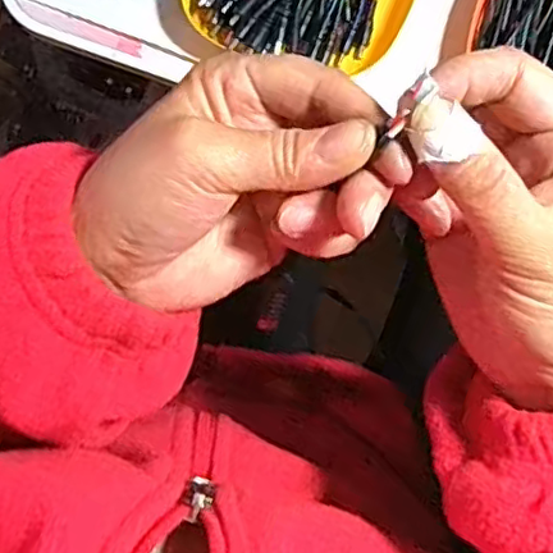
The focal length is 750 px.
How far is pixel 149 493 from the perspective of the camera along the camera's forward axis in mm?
279

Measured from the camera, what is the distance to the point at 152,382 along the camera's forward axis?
0.297 metres

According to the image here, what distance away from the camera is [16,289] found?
0.252 m

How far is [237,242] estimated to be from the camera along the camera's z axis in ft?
0.910

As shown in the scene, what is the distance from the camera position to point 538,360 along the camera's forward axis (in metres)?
0.252

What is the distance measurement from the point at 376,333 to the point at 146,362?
28.3 centimetres

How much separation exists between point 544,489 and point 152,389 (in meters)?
0.141

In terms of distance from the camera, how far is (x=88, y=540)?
24.3 centimetres

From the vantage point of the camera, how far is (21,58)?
0.923 metres

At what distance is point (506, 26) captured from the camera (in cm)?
42.3

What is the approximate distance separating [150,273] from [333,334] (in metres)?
0.295

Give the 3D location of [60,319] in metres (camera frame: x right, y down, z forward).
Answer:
(-0.071, 0.012, 0.258)

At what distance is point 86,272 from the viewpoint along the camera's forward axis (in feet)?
0.828

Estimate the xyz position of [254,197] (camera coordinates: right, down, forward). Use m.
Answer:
(-0.008, -0.030, 0.281)

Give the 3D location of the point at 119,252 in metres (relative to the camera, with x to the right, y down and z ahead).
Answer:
(-0.052, -0.009, 0.254)

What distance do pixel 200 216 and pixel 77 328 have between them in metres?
0.058
